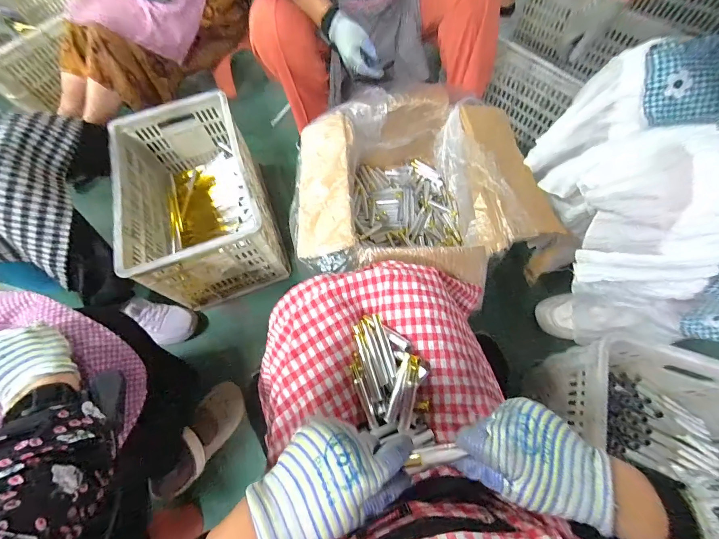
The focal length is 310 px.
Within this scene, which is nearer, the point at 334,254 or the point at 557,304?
the point at 334,254

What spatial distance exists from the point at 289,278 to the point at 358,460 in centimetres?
67.5

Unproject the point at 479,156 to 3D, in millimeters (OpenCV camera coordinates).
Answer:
(255, -241, 667)

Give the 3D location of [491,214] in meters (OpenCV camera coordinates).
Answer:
(0.268, -0.112, 0.634)

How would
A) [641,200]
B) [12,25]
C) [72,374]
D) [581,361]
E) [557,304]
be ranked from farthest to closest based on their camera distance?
[12,25], [557,304], [581,361], [641,200], [72,374]

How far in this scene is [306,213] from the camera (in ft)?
2.117

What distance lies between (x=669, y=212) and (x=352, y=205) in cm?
48.0

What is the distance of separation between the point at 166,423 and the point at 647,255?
0.884 metres

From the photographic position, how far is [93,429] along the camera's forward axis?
304 mm

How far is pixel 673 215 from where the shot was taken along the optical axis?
424mm

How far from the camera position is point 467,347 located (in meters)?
0.458

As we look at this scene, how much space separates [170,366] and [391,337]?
1.568 ft

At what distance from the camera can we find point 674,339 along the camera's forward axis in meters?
0.610

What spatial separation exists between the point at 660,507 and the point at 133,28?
1.352 metres

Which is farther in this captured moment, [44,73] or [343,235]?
[44,73]

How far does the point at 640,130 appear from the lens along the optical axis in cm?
51.4

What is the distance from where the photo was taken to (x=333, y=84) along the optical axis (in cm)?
91.6

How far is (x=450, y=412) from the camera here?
395 millimetres

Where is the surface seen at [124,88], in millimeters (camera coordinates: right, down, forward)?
(-721, -553, 959)

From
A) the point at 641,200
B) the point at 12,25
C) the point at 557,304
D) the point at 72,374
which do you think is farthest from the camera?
the point at 12,25

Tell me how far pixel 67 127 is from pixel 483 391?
0.970 metres

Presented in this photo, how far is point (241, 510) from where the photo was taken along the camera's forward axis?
0.848 feet

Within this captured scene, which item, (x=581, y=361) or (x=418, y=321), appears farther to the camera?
(x=581, y=361)
